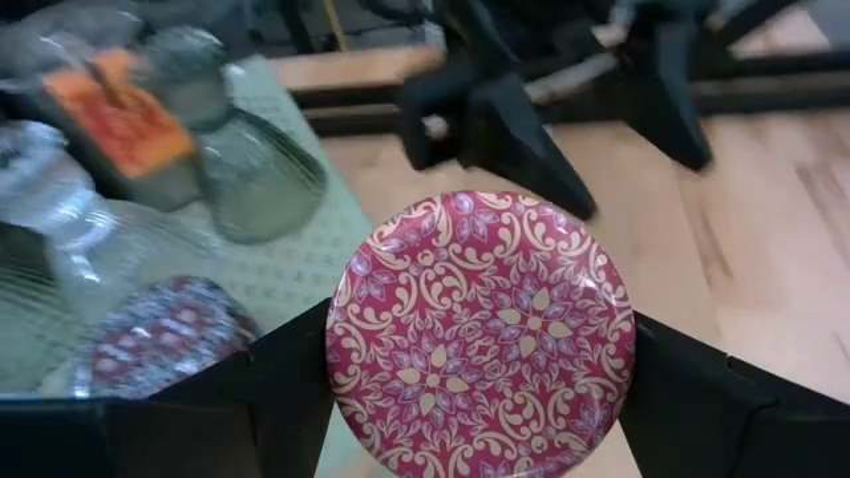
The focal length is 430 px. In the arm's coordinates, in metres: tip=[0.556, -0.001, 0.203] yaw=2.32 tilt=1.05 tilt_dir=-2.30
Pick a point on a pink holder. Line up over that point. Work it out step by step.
Pink holder: pixel (481, 336)
Spot straight below the gripper: (468, 318)
Error right in the image ~ 0.003 m
Error up in the image ~ -0.015 m
Image right, in the arm's axes = (cos(yaw), sin(yaw)) = (cos(2.32), sin(2.32)) = (-0.681, 0.732)
Image up, in the arm's axes = (-sin(yaw), cos(yaw)) = (-0.732, -0.681)
Move = error right * image right + error up * image up = 0.003 * (-0.681, 0.732) + (-0.015) * (-0.732, -0.681) = (0.009, 0.012) m
Target = tip + move = (0.556, -0.001) + (0.009, 0.012) = (0.565, 0.011) m
Length of the move = sqrt(0.009**2 + 0.012**2) = 0.015 m
Lined up before the move (within 0.02 m)? 0.015 < 0.02, so yes
